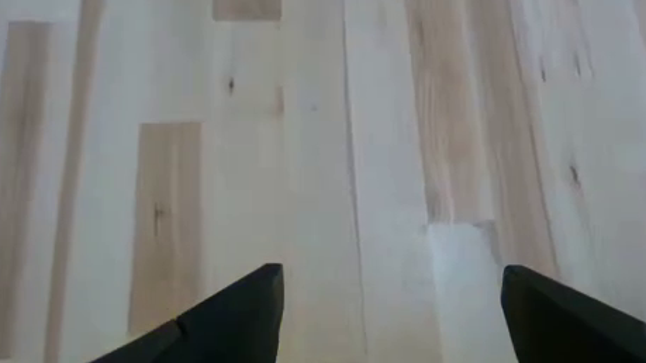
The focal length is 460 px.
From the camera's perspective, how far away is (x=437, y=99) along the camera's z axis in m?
0.31

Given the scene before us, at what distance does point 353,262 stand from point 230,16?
18.7cm

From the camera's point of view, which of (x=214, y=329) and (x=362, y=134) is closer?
(x=214, y=329)

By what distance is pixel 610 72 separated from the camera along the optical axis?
1.038ft

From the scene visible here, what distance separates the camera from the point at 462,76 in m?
0.31

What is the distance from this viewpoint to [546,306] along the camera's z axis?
3.22 inches

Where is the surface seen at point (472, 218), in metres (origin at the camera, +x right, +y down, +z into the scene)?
(0.094, 0.024, 0.281)

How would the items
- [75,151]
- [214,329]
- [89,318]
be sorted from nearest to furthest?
[214,329] < [89,318] < [75,151]

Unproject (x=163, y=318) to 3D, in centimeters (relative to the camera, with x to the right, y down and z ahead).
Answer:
(-8.9, 7.8, 25.9)

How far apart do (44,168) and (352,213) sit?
0.616 ft

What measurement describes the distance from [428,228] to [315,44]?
146mm

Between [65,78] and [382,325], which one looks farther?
[65,78]

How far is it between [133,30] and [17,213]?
13.6 cm

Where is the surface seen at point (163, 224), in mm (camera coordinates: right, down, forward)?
(-94, 26, 276)

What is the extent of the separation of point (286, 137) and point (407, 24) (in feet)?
0.39

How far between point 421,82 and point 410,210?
0.09 metres

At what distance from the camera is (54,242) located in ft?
0.89

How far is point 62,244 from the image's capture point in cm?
27.1

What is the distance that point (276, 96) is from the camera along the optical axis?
0.996 feet

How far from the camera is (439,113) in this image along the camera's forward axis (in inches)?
11.92

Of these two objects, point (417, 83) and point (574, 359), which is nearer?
point (574, 359)

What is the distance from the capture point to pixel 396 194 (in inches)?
11.22

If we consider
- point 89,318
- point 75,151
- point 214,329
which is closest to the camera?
point 214,329
